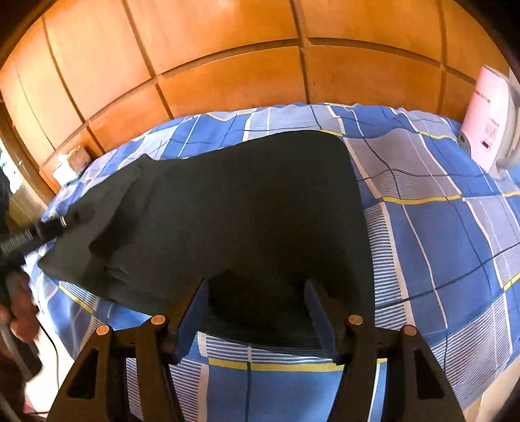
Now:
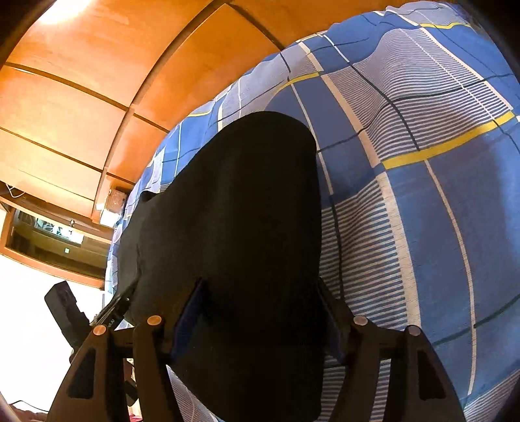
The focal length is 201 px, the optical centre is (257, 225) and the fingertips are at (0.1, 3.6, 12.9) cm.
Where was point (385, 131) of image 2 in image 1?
[385, 183]
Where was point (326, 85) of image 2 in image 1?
[345, 144]
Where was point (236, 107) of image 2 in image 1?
[264, 128]
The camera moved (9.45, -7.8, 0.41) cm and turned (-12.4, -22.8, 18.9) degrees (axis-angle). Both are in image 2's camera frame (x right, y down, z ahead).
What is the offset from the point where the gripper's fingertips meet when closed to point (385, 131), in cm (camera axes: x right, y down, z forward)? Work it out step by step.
In image 1: (385, 183)
Lens distortion: too large to triangulate
Depth ≈ 11.3 cm
Right of the camera ≈ 9.4 cm
Down from the camera ≈ -6.9 cm
Offset = (right, down, depth) − fingertips = (9.4, -6.9, 11.3) − (0.1, 3.6, 12.9) = (9.3, -10.5, -1.6) cm
Between the fingers? no
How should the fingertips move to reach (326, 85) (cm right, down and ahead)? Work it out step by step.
In image 1: (345, 144)
Lens distortion: large, but it mostly cancels out here
Without the rotation = (345, 144) rotated by (12.4, 22.8, -18.9) degrees = (433, -6)
Parallax in x = 433 − 326 = 107 px
Pixels from centre = 433 − 257 = 176 px
Depth = (focal length × move right − pixels from centre × move ahead) / parallax = (201 × 9.45 − 176 × 0.41) / 107 = (1899.45 − 72.16) / 107 = 1827.29 / 107 = 17.1 cm
Right of the camera ≈ 7.5 cm
Down from the camera ≈ -15.5 cm
Offset = (right, down, depth) − fingertips = (7.5, -15.5, 17.1) − (0.1, 3.6, 12.9) = (7.4, -19.1, 4.2) cm
Between the fingers? no
